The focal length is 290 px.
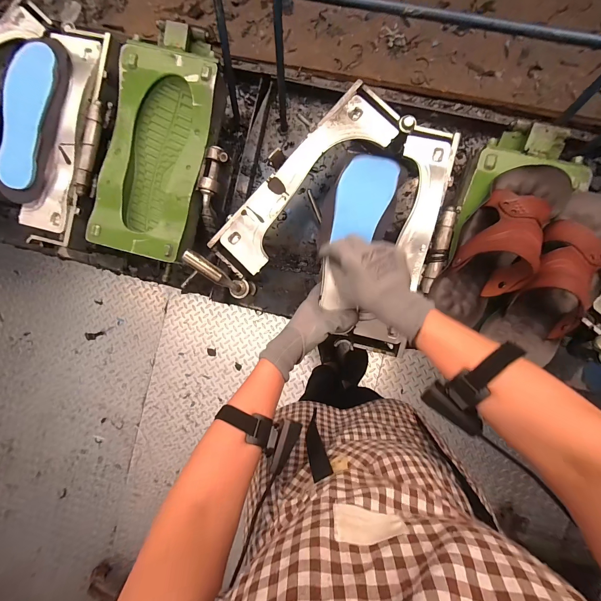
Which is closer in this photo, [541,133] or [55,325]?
[541,133]

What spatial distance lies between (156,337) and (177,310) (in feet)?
0.548

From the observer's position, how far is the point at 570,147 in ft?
1.864

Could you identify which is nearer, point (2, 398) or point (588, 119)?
point (588, 119)

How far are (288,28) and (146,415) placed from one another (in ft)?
4.986

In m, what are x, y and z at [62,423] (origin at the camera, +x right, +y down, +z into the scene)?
(-1.187, 0.613, 1.431)

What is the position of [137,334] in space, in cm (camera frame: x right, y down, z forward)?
(-77.6, 16.1, 136.6)

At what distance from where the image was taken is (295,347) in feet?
1.384

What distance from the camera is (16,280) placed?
4.526ft

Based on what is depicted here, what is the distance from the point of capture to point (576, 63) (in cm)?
58.4

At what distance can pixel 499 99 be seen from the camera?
0.601 m

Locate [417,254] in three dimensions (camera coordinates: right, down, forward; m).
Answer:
(0.188, -0.074, 0.461)

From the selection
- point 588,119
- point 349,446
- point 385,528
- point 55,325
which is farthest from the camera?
point 55,325

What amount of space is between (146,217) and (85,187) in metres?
0.102

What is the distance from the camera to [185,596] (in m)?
0.244

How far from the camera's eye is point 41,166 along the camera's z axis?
48.6cm

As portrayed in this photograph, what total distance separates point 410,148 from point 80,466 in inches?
74.54

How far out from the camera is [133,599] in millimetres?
232

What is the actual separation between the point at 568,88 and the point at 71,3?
1.153m

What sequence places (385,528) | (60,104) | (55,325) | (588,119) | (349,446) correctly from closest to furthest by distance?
1. (385,528)
2. (349,446)
3. (60,104)
4. (588,119)
5. (55,325)

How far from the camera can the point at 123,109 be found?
500mm

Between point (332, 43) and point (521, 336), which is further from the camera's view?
point (332, 43)

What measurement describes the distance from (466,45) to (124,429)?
1819 millimetres
